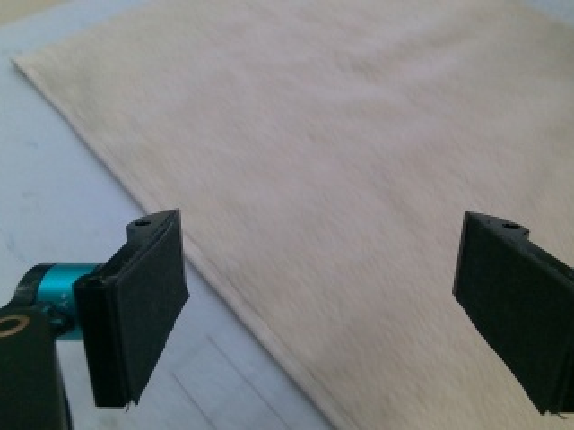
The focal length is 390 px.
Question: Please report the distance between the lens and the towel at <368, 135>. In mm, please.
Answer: The towel at <368, 135> sits about 233 mm away.

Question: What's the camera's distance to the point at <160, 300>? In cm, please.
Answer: 8.4 cm or so.

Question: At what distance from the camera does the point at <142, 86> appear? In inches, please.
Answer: The depth is 9.5 in.

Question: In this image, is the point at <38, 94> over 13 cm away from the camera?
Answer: yes

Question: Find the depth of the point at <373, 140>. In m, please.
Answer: That's 0.231 m.

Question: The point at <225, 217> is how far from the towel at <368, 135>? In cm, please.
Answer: Around 10.1 cm.

